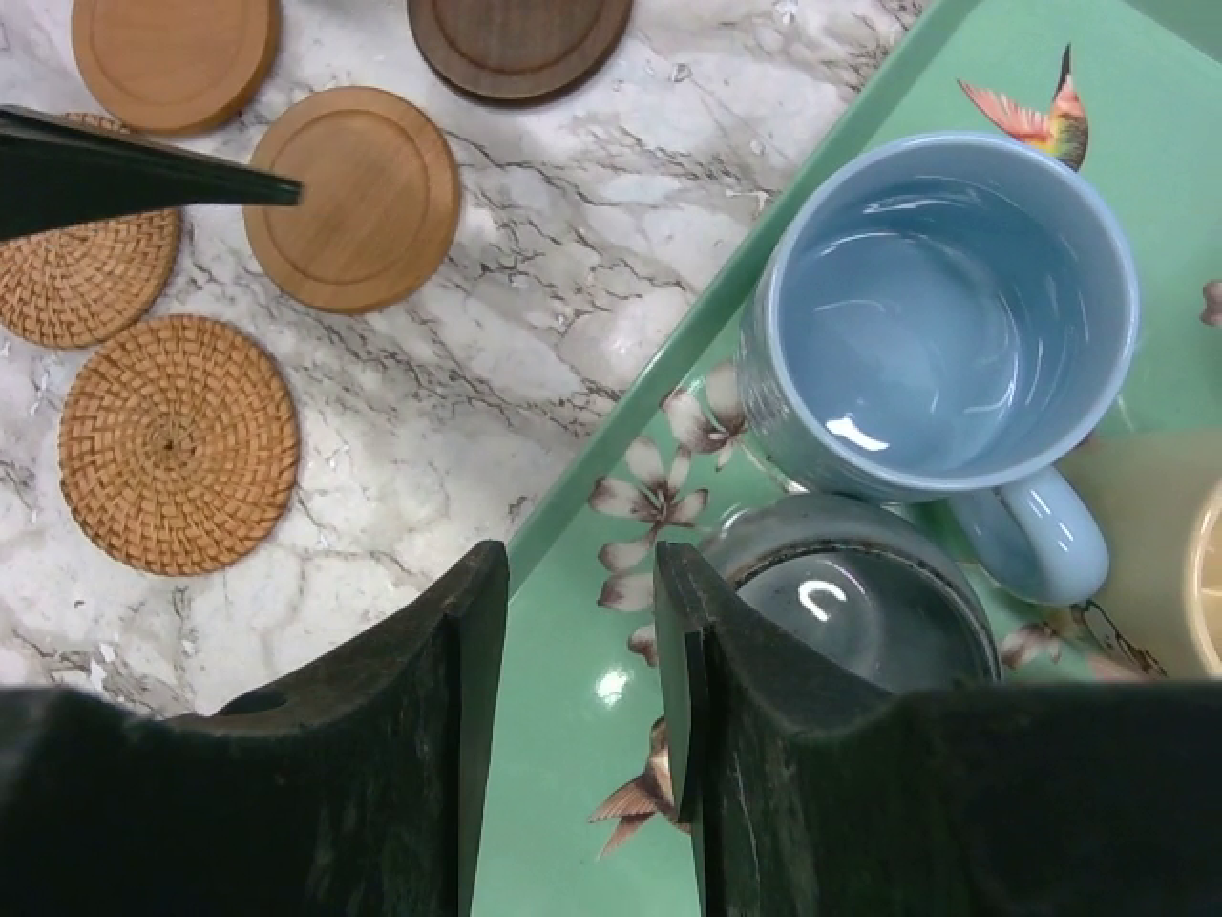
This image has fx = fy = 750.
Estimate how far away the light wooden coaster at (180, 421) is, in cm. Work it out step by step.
Physical size ≈ 10.6 cm
Opposite edges: (178, 316), (178, 574)
Apparent size = 574 - 316 = 258 px
Distance from the camera = focal length × physical size / apparent size = 750 × 10.6 / 258 = 30.8 cm
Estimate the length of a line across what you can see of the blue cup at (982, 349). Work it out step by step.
Physical size ≈ 8.9 cm
Opposite edges: (779, 243), (1102, 412)
Apparent size = √((1102 - 779)² + (412 - 243)²) = 365 px
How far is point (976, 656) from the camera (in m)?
0.19
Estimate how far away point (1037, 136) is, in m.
0.27
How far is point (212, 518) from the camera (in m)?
0.30
